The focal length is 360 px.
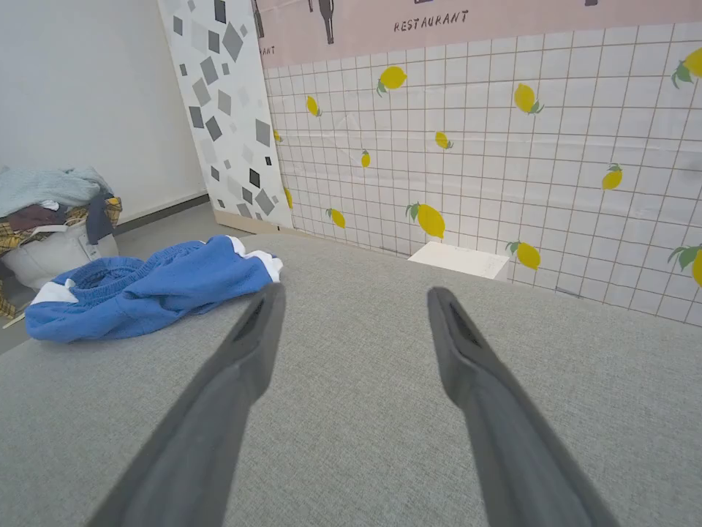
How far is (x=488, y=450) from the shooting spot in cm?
7.0

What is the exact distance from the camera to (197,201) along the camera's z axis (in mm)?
2037

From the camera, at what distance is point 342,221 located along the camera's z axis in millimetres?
1193

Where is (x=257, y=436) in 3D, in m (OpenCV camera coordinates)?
(-0.064, 0.120, 0.250)

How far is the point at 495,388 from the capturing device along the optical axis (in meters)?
0.076

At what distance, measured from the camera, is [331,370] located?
29.8 centimetres

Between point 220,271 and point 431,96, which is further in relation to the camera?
point 431,96

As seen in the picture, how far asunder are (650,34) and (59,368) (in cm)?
94.1

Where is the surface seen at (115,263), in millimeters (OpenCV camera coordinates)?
(-285, 0, 430)

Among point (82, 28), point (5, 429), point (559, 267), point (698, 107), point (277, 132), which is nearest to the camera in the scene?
point (5, 429)

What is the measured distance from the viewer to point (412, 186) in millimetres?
970

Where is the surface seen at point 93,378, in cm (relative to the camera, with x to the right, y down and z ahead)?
(-23.8, 10.7, 32.6)

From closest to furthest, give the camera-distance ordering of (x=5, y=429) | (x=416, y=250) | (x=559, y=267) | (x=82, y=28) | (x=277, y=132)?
(x=5, y=429)
(x=559, y=267)
(x=416, y=250)
(x=277, y=132)
(x=82, y=28)

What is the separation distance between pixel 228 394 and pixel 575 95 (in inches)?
32.25

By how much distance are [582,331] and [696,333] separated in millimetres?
96

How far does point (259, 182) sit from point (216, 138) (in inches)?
10.61

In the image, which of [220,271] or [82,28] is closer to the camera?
[220,271]

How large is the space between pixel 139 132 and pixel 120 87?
0.204 meters

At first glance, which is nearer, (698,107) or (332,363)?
(332,363)

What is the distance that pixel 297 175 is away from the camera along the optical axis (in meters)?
1.228

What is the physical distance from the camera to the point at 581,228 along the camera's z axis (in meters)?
0.762

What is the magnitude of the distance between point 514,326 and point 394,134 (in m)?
0.722

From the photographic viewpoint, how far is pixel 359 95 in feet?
3.121
